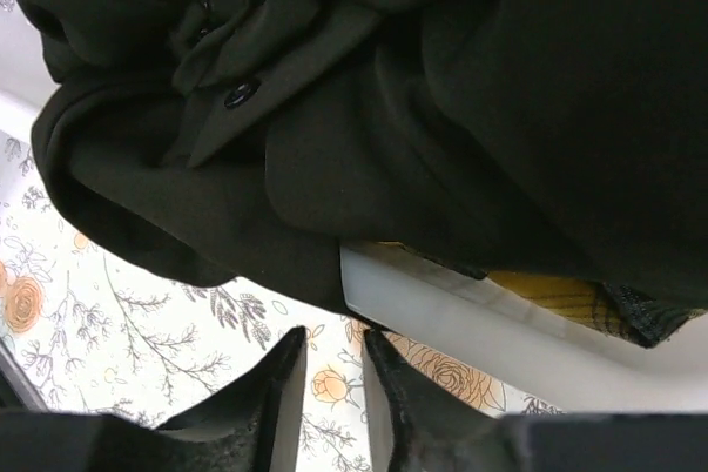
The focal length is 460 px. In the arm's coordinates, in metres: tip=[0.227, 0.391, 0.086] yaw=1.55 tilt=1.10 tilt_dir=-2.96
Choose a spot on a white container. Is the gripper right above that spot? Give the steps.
White container: pixel (481, 324)
Going straight down, the gripper lands at: (394, 349)
Offset right in the picture ≈ 0.048 m
Offset up in the picture ≈ 0.002 m
Picture right, in the arm's axes = (cos(yaw), sin(yaw)) = (cos(1.55), sin(1.55)) = (0.021, 1.000)
Picture up, in the arm's axes = (-sin(yaw), cos(yaw)) = (-1.000, 0.021)
Move = offset right × picture right + offset up × picture up = 0.048 × (0.021, 1.000) + 0.002 × (-1.000, 0.021) = (-0.001, 0.048) m
Target = tip + move = (0.227, 0.391) + (-0.001, 0.048) = (0.226, 0.439) m
Length of the move = √((-0.001)² + 0.048²) = 0.048 m
Lined up (within 0.02 m)? 0.048 ≥ 0.02, so no
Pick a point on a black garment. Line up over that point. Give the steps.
Black garment: pixel (223, 136)
Going straight down, the gripper lands at: (394, 349)
Offset right in the picture ≈ -0.015 m
Offset up in the picture ≈ 0.053 m
Picture right, in the arm's axes = (cos(yaw), sin(yaw)) = (cos(1.55), sin(1.55)) = (0.021, 1.000)
Picture up, in the arm's axes = (-sin(yaw), cos(yaw)) = (-1.000, 0.021)
Move = offset right × picture right + offset up × picture up = -0.015 × (0.021, 1.000) + 0.053 × (-1.000, 0.021) = (-0.053, -0.014) m
Target = tip + move = (0.227, 0.391) + (-0.053, -0.014) = (0.174, 0.377) m
Length of the move = √((-0.053)² + (-0.014)²) = 0.055 m
Lined up before moving (within 0.02 m)? 0.055 ≥ 0.02, so no
